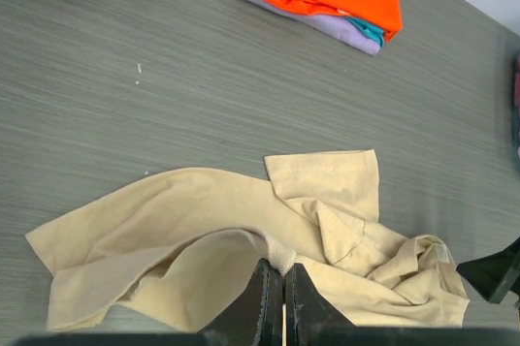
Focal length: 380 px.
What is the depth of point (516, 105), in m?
0.760
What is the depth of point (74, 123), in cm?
37.9
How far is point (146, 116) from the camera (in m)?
0.414
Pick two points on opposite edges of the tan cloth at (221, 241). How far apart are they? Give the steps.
Actual size ≈ 50.1 cm
Endpoints: (32, 245), (438, 238)
Size in pixels = sqrt((438 - 32)^2 + (245 - 238)^2) = 406 px
